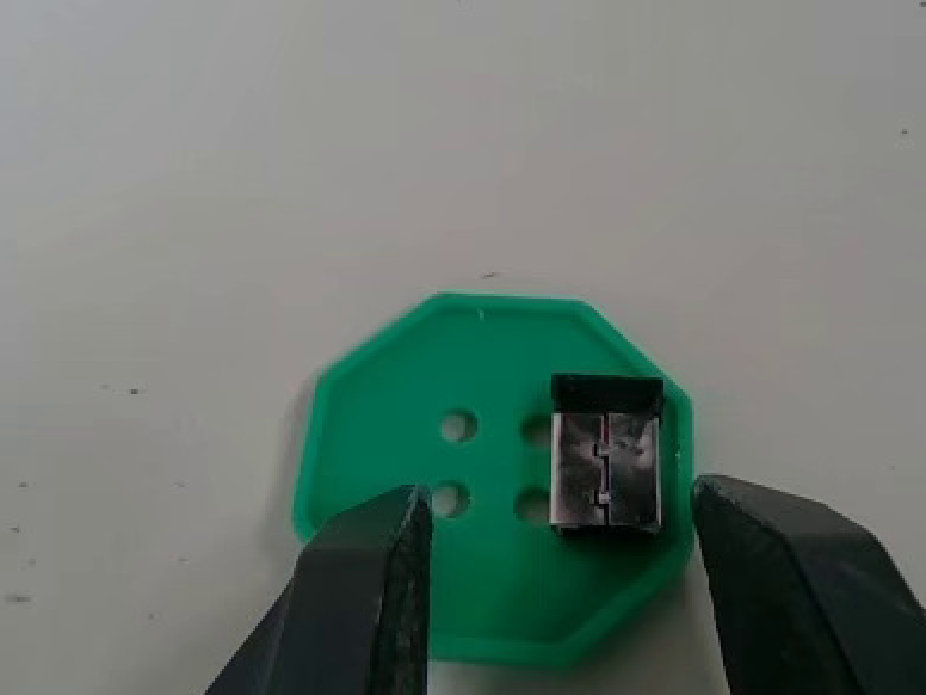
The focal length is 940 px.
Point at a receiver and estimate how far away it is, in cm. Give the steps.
Position in the image: (605, 457)
Edges: (604, 527), (609, 375)
Size in the image = sqrt((609 - 604)^2 + (527 - 375)^2) = 152 px
Physical size: about 1.8 cm
Distance from the camera = focal length * physical size / size in the image = 940 * 1.8 / 152 = 11.1 cm
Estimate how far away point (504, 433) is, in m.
0.115
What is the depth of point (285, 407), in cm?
12.7
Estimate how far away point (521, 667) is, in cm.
10.2
